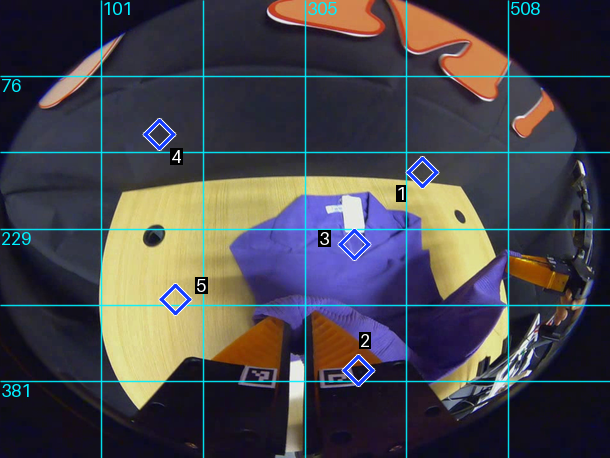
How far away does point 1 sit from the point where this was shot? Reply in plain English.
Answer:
It's about 20.4 in away.
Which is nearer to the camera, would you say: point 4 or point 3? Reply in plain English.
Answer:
Point 4 is closer to the camera.
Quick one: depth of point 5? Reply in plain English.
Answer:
Approximately 12.1 in.
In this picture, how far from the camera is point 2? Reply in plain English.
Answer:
2.4 in from the camera.
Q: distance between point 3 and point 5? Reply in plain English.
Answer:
Roughly 15.2 in in a straight line.
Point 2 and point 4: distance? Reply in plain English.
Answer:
About 15.6 in.
